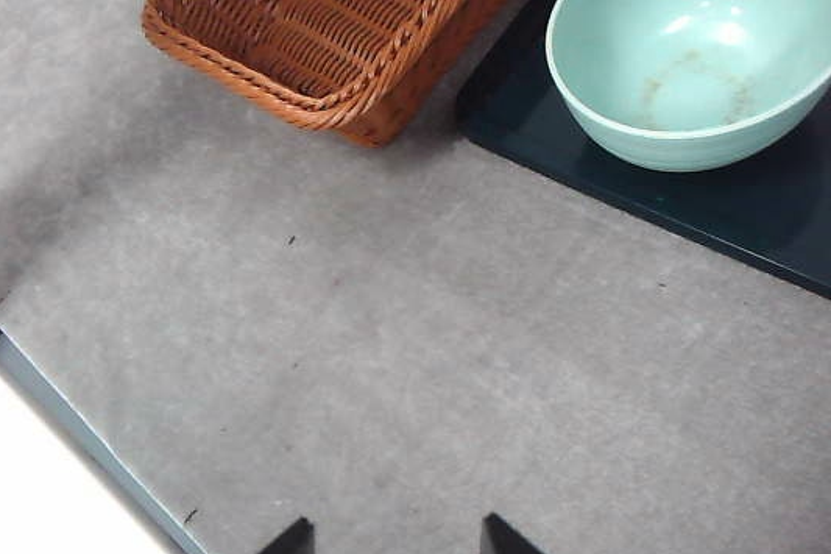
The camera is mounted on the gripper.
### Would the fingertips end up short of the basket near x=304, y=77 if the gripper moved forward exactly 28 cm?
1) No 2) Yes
2

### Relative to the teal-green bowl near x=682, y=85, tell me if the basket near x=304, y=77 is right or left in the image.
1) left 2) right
1

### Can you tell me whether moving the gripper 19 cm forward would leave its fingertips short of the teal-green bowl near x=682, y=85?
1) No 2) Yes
2

